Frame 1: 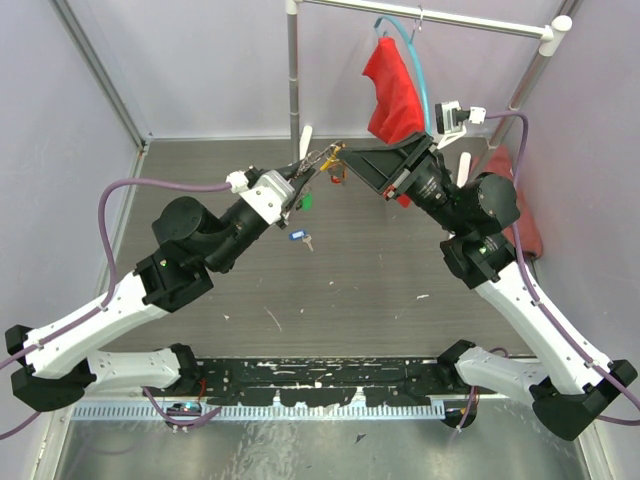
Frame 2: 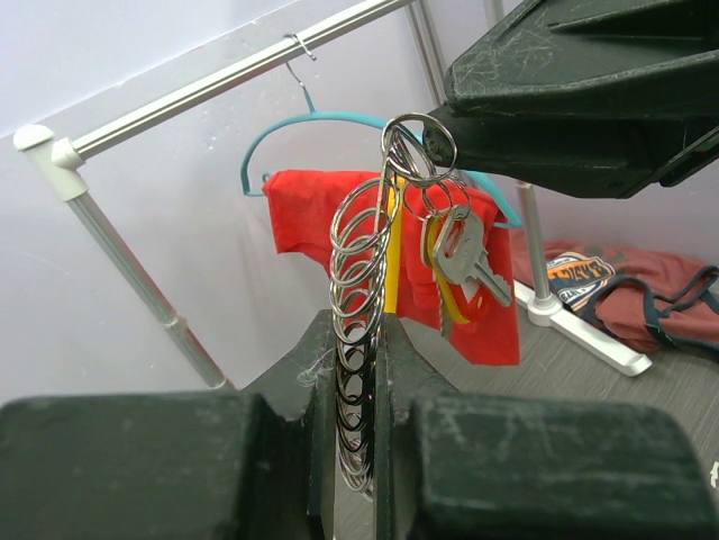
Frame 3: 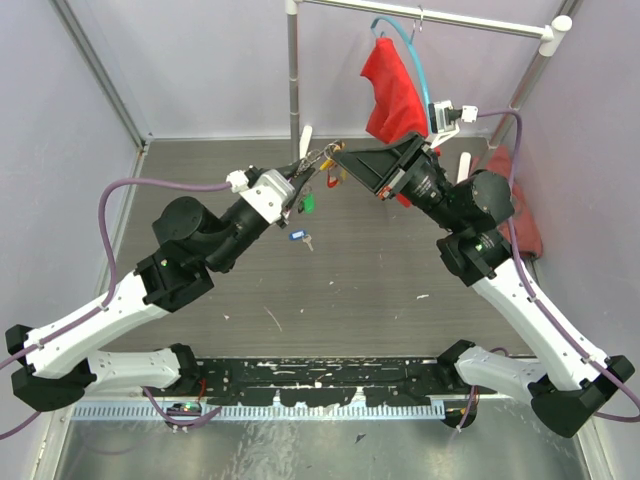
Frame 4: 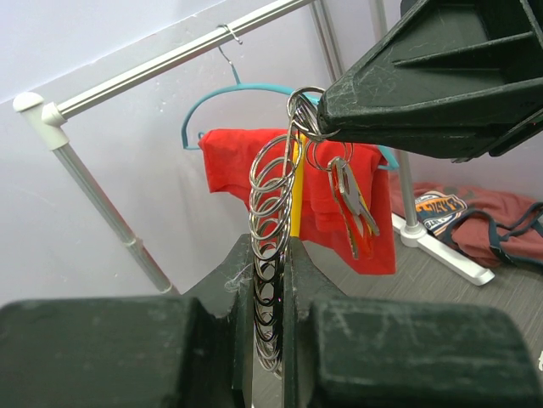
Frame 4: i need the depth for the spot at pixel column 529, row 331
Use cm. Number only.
50.9
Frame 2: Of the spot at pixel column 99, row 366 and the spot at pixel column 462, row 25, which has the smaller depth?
spot at pixel column 99, row 366
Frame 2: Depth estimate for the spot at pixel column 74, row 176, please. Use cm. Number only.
38.2
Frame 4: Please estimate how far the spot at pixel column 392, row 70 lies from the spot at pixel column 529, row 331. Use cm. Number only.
58.1
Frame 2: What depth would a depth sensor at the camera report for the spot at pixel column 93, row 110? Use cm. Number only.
55.0
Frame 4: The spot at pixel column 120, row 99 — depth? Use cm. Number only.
59.2
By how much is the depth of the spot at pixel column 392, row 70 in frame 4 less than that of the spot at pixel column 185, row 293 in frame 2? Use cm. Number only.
54.6
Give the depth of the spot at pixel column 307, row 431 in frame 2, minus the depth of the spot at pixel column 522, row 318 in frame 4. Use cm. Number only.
-46.3
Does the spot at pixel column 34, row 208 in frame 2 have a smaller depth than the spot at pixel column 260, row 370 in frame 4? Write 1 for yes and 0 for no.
1
